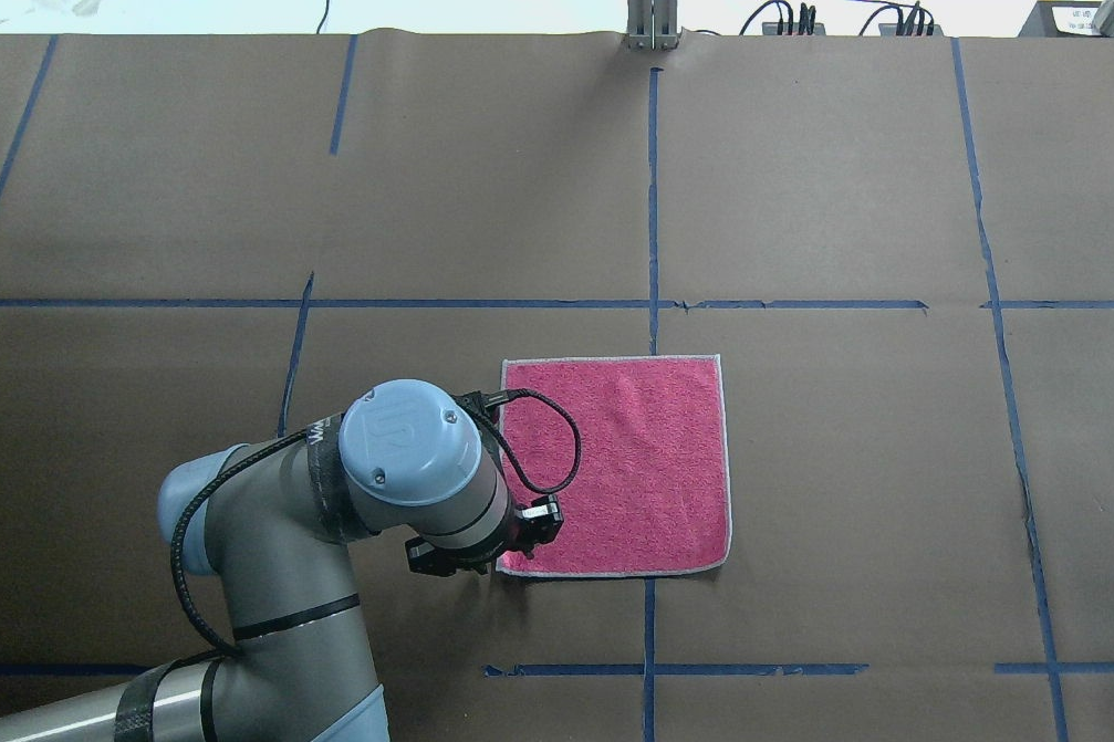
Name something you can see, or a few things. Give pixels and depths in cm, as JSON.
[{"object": "aluminium frame post", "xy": [652, 23], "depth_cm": 99.1}, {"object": "black metal plate", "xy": [1074, 18], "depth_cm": 109.8}]
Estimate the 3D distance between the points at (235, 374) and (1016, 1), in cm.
122.9
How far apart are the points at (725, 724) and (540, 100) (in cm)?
77.7
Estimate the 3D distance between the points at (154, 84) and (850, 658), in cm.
109.9
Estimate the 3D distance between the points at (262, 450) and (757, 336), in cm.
54.8
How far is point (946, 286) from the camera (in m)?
0.91
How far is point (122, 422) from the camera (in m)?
0.84
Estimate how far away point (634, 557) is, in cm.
79.2
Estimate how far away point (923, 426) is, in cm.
85.1
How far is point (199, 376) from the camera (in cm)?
85.9
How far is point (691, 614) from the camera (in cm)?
77.6
